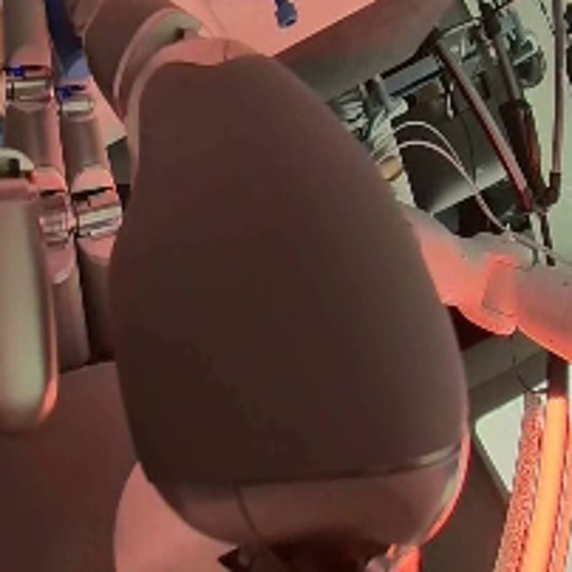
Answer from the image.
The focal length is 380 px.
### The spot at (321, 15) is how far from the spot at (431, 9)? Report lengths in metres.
0.266

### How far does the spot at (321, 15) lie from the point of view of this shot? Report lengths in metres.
0.277

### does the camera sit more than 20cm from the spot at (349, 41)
Yes

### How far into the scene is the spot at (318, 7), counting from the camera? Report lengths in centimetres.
25.4

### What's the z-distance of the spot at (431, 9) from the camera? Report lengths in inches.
17.7

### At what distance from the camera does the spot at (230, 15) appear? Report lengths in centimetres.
20.4

